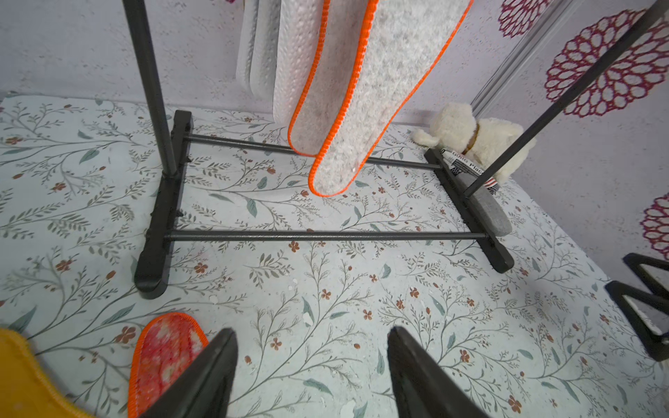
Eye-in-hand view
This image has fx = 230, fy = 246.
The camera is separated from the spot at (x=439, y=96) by 0.69m.
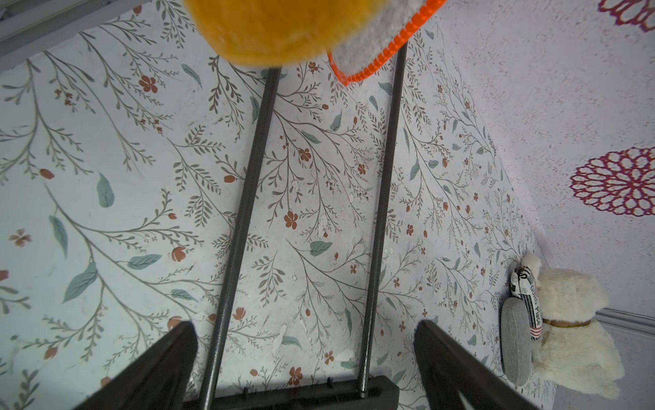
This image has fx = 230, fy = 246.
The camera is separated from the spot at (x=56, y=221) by 0.18m.
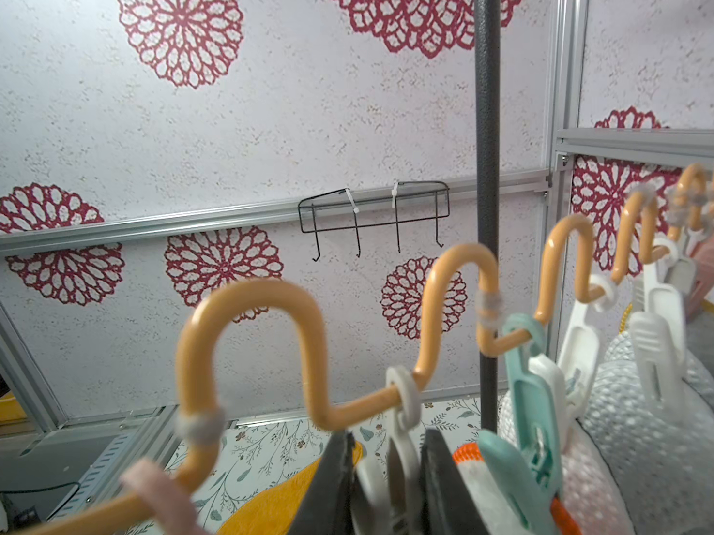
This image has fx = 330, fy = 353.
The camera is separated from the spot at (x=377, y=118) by 0.52m.
